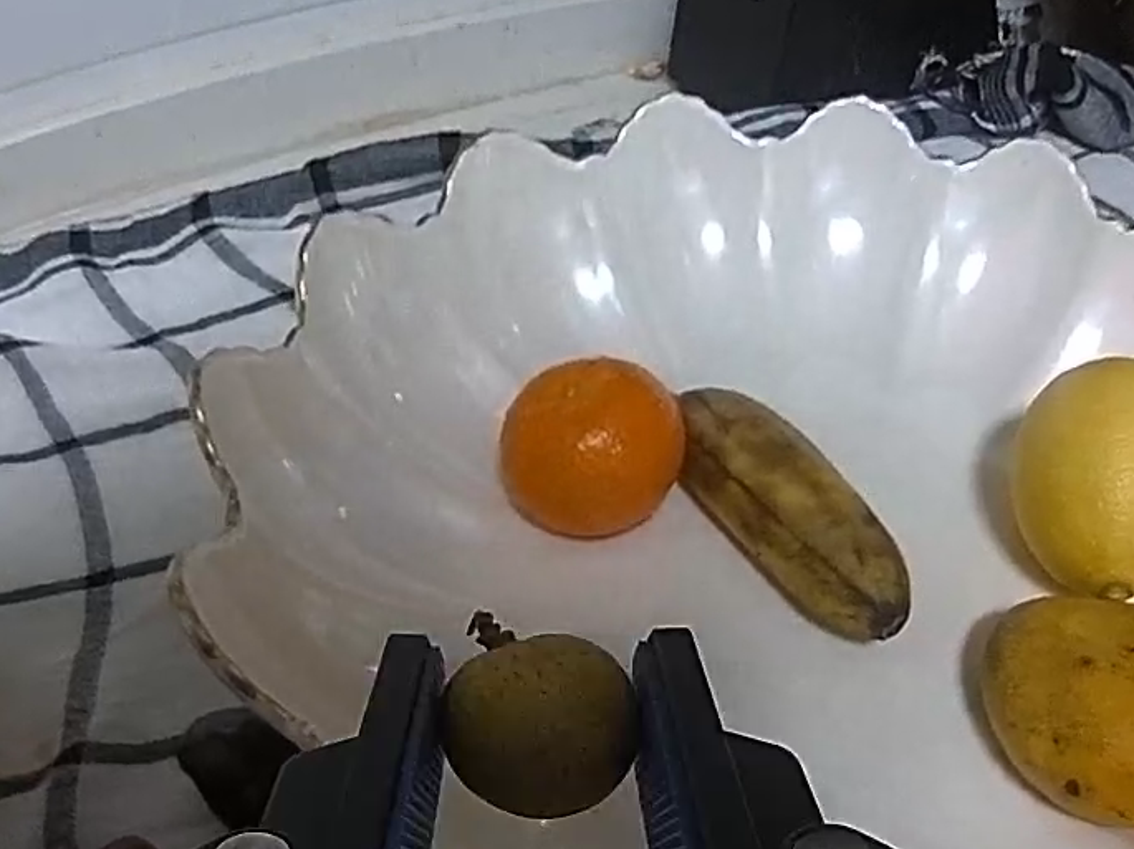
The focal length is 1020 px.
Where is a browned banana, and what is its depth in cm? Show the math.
Position in the image: (795, 513)
Edge pixels: (744, 555), (836, 470)
Size in the image = sqrt((836 - 744)^2 + (555 - 470)^2) = 125 px
Real size ≈ 3.0 cm
Distance from the camera = focal length * real size / size in the image = 1020 * 3.0 / 125 = 24.5 cm
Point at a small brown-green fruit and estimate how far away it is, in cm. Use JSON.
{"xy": [538, 725], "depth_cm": 11.0}
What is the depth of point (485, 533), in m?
0.256
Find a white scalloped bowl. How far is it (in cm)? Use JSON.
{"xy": [853, 249], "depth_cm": 31.0}
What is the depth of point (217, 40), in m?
0.433
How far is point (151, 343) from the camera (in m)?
0.345
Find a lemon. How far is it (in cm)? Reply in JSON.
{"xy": [1114, 475], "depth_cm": 20.5}
